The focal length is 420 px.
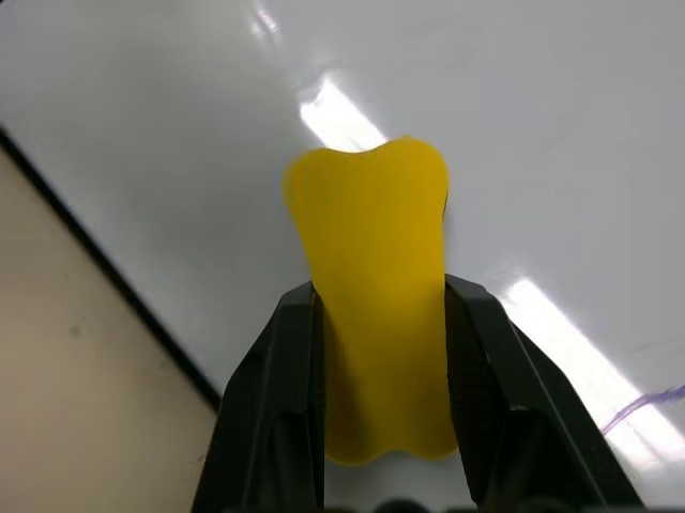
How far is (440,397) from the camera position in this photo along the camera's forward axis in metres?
0.089

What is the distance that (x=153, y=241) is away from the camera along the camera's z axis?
0.363 feet

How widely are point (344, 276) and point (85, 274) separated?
7.1 centimetres

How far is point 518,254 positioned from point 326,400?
0.195ft

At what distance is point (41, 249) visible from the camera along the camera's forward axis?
0.113m

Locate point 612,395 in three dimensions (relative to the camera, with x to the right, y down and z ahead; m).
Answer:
(0.067, 0.034, 0.101)

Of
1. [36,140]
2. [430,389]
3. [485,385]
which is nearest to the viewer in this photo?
[485,385]

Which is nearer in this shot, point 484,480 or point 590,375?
point 484,480

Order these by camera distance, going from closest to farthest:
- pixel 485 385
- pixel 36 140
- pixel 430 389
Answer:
pixel 485 385 → pixel 430 389 → pixel 36 140

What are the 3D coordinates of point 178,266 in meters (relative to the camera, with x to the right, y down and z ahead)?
(-0.041, 0.003, 0.109)

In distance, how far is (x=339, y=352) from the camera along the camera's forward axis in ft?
0.295

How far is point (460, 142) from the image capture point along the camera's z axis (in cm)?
11.0

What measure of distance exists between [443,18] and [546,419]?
0.333 feet

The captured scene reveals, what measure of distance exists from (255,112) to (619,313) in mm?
106

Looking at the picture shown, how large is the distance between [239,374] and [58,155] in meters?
0.092

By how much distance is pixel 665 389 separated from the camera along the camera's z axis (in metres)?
0.099

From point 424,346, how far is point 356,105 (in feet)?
0.217

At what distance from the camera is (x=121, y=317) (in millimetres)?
108

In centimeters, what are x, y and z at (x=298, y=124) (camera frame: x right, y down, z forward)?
(-1.1, -3.6, 11.5)

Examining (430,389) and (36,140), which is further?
(36,140)

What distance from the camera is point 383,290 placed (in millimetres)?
90

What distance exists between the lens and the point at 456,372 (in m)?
0.082
